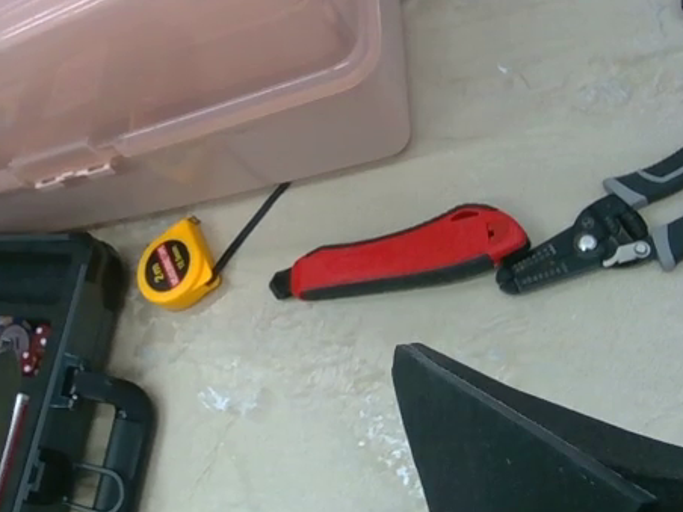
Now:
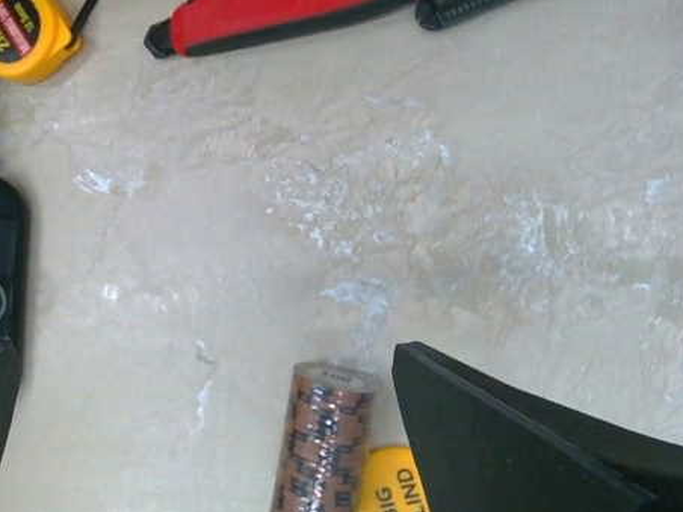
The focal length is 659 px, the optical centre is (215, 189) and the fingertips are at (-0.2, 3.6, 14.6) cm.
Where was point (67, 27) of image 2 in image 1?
[209, 268]
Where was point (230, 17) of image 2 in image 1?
[338, 270]
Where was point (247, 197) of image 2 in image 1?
[342, 428]
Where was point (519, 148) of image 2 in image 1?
[596, 410]
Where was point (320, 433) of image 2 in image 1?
out of view
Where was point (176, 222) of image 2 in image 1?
[278, 445]
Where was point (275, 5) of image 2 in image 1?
[376, 263]
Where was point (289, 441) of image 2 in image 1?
out of view
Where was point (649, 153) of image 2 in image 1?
out of view
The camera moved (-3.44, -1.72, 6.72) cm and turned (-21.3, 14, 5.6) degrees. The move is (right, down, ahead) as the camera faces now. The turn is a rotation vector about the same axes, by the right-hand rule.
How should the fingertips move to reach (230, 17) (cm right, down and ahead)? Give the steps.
Match in image 1: (338, 270)
Lens distortion: small
Corrected for the turn = (338, 270) rotated by (21.3, -14, -5.6) degrees = (170, 16)
Parallax in x = 170 − 230 = -60 px
Pixels from centre = 170 − 215 = -45 px
Depth = (focal length × move right − pixels from centre × move ahead) ÷ parallax = (659 × (-3.44) − (-45) × 6.72) ÷ (-60) = (-2266.96 − (-302.4)) ÷ (-60) = -1964.56 ÷ (-60) = 32.7 cm
Right of the camera = (x − centre x) × depth ÷ focal length = (230 − 215) × 32.7 ÷ 659 = 0.7 cm
Down from the camera = (y − centre y) × depth ÷ focal length = (17 − 189) × 32.7 ÷ 659 = -8.5 cm
From the fingertips = (right, down, depth) − fingertips = (0.7, -8.5, 32.7) − (-0.2, 3.6, 14.6) = (0.9, -12.1, 18.1) cm
Between the fingers? no
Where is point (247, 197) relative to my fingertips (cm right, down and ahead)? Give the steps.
Match in image 1: (342, 428)
Lens distortion: small
Corrected for the turn = (342, 428) rotated by (21.3, -14, -5.6) degrees = (185, 166)
Parallax in x = 185 − 247 = -62 px
Pixels from centre = 185 − 215 = -30 px
Depth = (focal length × move right − pixels from centre × move ahead) ÷ parallax = (659 × (-3.44) − (-30) × 6.72) ÷ (-62) = (-2266.96 − (-201.6)) ÷ (-62) = -2065.36 ÷ (-62) = 33.3 cm
Right of the camera = (x − centre x) × depth ÷ focal length = (247 − 215) × 33.3 ÷ 659 = 1.6 cm
Down from the camera = (y − centre y) × depth ÷ focal length = (197 − 189) × 33.3 ÷ 659 = 0.4 cm
From the fingertips = (right, down, depth) − fingertips = (1.6, 0.4, 33.3) − (-0.2, 3.6, 14.6) = (1.8, -3.2, 18.7) cm
Between the fingers? no
